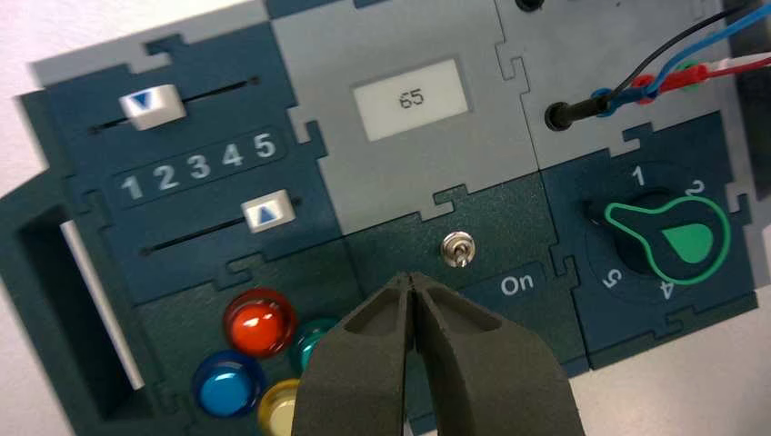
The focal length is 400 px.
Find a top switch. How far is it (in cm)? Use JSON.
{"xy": [455, 250], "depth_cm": 18.7}
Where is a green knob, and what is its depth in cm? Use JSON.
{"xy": [675, 241], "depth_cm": 17.8}
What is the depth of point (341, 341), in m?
0.08
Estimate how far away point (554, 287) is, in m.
0.20
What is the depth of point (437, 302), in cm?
11.1
